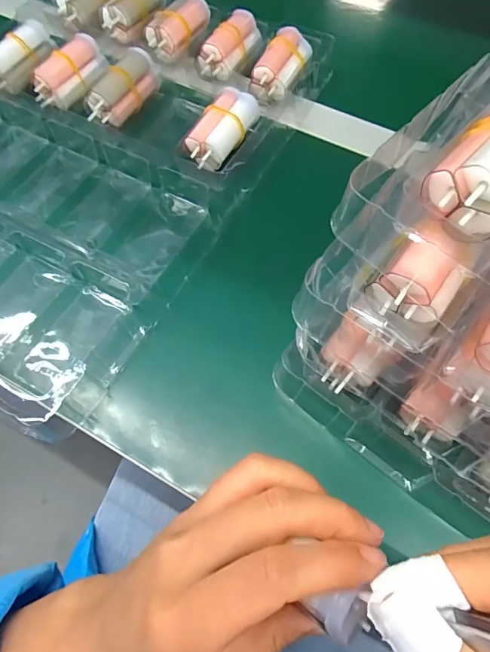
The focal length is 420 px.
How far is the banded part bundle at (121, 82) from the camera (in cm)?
35.3
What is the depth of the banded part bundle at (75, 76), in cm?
35.9
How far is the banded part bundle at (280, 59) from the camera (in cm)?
36.1
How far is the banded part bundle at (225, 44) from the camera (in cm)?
37.7
